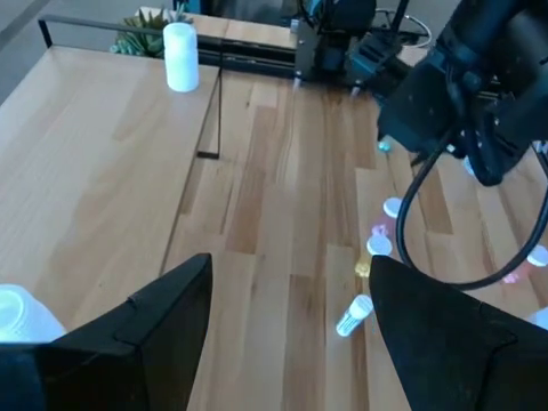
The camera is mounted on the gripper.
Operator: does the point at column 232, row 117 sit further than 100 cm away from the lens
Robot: No.
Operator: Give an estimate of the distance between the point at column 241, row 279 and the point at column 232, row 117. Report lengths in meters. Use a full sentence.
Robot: Going straight from the point at column 241, row 279 to the point at column 232, row 117 covers 0.289 m.
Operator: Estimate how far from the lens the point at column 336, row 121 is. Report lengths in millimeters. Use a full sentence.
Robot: Along the camera's viewing axis, the point at column 336, row 121 is 623 mm out.
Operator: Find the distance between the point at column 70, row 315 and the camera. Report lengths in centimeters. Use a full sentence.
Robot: From the lens, the point at column 70, row 315 is about 23.9 cm away.
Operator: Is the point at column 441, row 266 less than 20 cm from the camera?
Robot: No.
